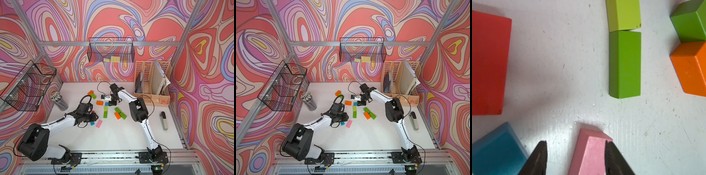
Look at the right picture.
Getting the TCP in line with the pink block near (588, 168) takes 0.011 meters right and 0.043 meters down.
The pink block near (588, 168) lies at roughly 0.128 meters from the camera.
